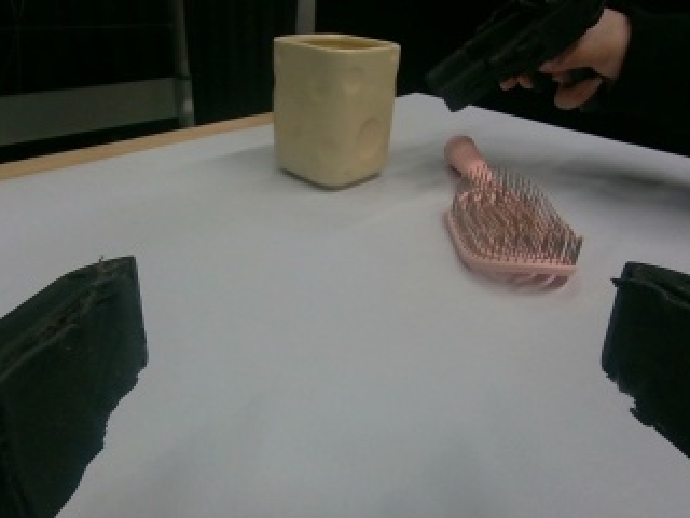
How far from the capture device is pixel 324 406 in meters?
0.200

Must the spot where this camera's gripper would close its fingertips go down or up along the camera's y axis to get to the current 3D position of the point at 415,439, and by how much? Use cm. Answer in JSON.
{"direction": "down", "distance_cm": 6.5}

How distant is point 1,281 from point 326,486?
21.6 cm

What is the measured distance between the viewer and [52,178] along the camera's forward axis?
0.376 metres

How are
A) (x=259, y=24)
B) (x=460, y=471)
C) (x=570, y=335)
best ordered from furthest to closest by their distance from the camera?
(x=259, y=24) > (x=570, y=335) > (x=460, y=471)

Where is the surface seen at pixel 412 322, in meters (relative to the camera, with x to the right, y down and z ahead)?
(0.036, 0.034, 0.253)

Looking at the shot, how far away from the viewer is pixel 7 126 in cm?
145.8

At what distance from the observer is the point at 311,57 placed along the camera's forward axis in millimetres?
343

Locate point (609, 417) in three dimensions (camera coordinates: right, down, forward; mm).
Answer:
(116, 69, 207)

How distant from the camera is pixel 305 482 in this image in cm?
16.9

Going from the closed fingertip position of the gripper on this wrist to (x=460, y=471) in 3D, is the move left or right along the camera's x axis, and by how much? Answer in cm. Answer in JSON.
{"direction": "right", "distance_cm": 3.8}

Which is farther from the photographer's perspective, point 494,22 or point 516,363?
point 494,22

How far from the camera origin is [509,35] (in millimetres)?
391

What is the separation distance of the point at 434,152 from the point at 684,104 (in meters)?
0.215

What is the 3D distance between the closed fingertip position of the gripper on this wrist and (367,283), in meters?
0.168

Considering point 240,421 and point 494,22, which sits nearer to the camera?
point 240,421

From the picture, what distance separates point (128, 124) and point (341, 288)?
1.767 metres

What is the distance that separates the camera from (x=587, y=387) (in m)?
0.222

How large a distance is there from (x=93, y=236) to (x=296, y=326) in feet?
0.531

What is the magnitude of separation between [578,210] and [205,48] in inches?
68.02

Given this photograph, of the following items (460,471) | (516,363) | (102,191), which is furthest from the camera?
(102,191)

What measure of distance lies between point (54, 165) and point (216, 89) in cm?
161.1

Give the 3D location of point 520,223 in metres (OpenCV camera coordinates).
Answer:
(0.125, -0.025, 0.338)

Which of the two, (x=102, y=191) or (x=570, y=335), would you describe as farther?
(x=102, y=191)

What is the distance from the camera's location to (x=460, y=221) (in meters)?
0.343

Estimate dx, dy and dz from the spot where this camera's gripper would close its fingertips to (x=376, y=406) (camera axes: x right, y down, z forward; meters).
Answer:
(0.007, 0.056, 0.089)

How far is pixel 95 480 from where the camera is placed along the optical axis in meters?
0.162
